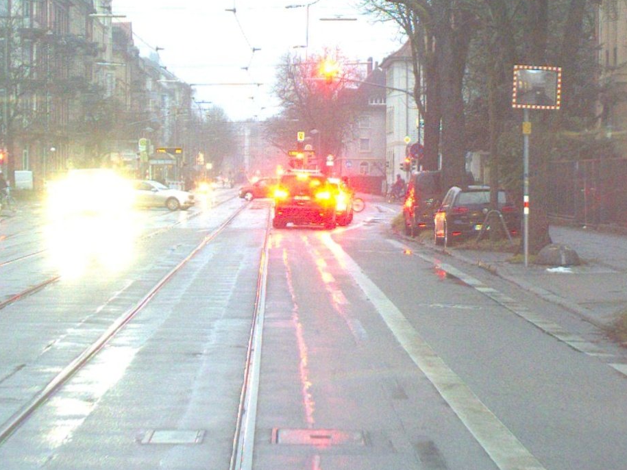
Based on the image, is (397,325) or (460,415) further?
(397,325)

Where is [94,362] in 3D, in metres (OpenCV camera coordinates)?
(-1.82, 1.05, 19.47)

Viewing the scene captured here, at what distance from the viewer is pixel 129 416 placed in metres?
15.0

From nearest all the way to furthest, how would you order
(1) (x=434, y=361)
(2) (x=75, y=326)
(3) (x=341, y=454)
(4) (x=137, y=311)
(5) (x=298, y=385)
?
1. (3) (x=341, y=454)
2. (5) (x=298, y=385)
3. (1) (x=434, y=361)
4. (2) (x=75, y=326)
5. (4) (x=137, y=311)

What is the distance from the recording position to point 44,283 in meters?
32.3

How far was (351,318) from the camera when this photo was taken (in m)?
25.7

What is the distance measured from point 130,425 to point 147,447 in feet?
3.81

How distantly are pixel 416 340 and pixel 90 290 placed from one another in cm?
891

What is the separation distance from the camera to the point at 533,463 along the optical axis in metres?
13.2

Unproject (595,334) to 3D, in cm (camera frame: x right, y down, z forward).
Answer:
(301, 106, 2503)

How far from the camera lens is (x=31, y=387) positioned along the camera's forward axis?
1714 centimetres

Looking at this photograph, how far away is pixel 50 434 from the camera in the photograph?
14.0 meters

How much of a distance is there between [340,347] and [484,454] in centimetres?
807

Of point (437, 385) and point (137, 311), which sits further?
point (137, 311)

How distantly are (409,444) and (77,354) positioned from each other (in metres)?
6.67

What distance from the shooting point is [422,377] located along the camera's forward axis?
18.4 metres

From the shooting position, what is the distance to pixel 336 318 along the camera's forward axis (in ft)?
83.9

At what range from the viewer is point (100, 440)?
535 inches

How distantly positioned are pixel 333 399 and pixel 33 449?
363cm

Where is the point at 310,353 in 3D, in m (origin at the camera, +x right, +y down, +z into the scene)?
(-0.03, 1.02, 20.32)

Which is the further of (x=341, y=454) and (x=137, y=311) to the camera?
(x=137, y=311)

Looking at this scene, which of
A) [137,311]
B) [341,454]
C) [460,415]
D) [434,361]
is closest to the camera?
[341,454]

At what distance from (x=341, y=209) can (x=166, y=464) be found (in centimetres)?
5936
